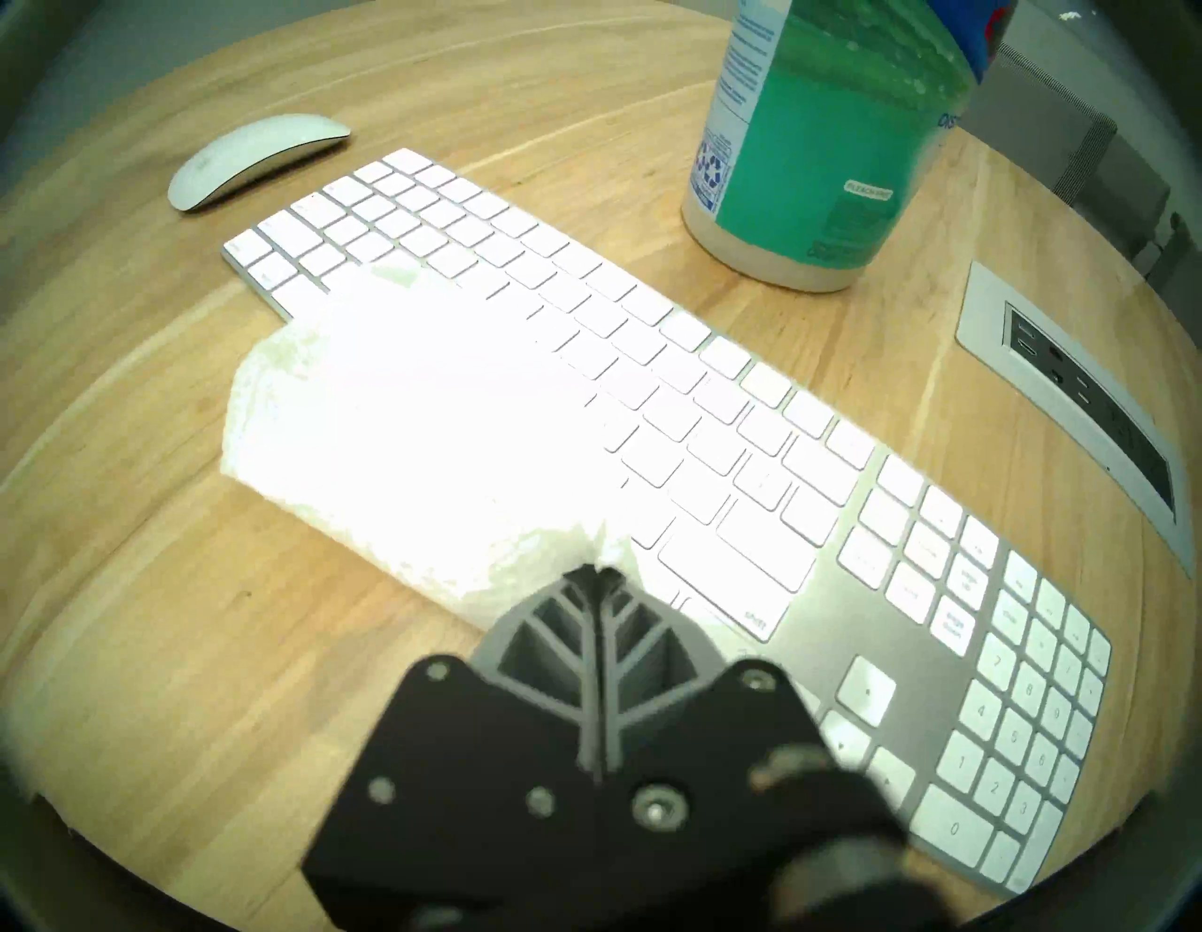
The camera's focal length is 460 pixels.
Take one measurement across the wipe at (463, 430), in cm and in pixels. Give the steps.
Real size ~ 9.0 cm
Edges: (379, 568), (524, 333)
Apparent size = sqrt((524 - 379)**2 + (568 - 333)**2) = 276 px
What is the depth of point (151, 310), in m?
0.17
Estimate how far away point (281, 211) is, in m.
0.20
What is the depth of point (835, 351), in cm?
20.2
